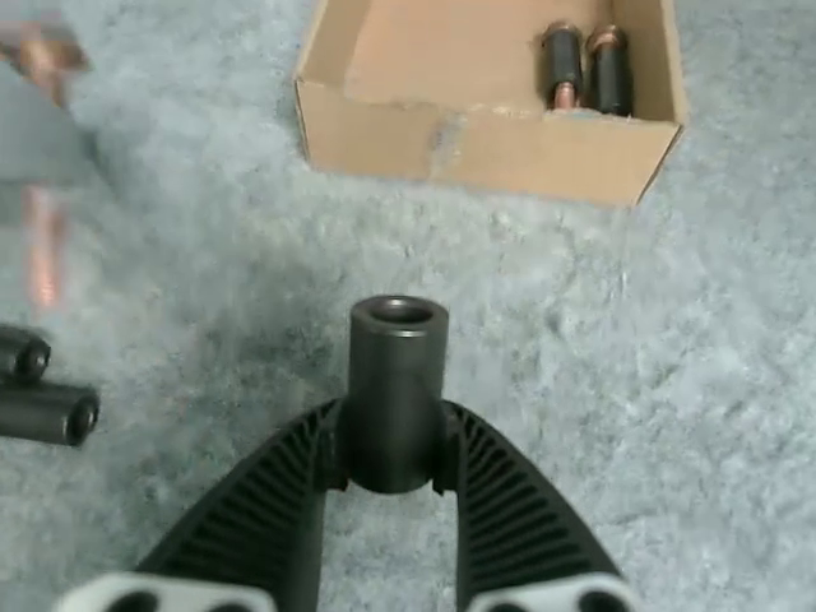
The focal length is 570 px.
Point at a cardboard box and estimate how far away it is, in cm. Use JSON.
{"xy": [415, 88], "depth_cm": 29.0}
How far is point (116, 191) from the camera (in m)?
0.254
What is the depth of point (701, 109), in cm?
29.2
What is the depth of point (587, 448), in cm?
20.4
